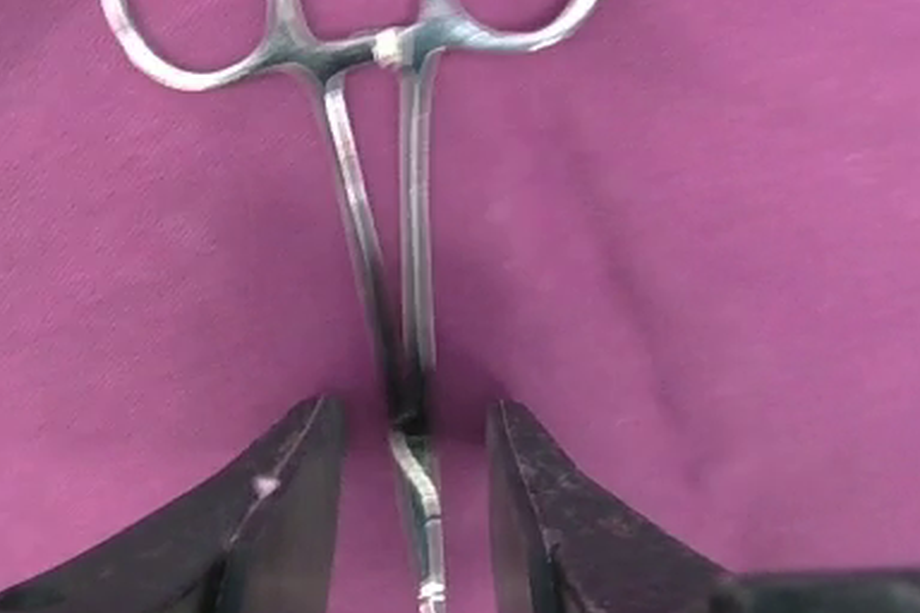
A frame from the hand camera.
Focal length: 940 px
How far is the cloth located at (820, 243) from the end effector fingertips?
About 6.9 cm.
